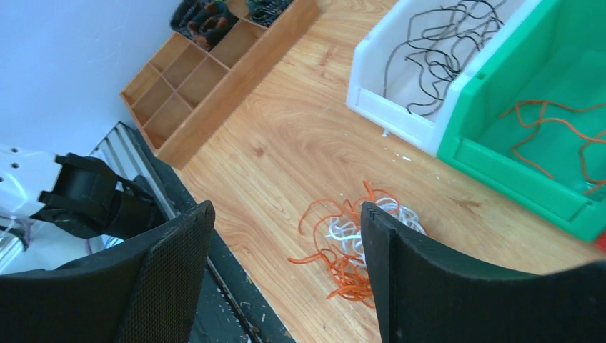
Toward which side of the frame must the white bin at pixel x=419, y=128 be moved to get to the wooden organiser at pixel x=192, y=85? Say left or right.

Left.

The wooden organiser at pixel x=192, y=85 is staying where it is; to get the white bin at pixel x=419, y=128 there, must it go farther from the camera or closer to it?

Farther.

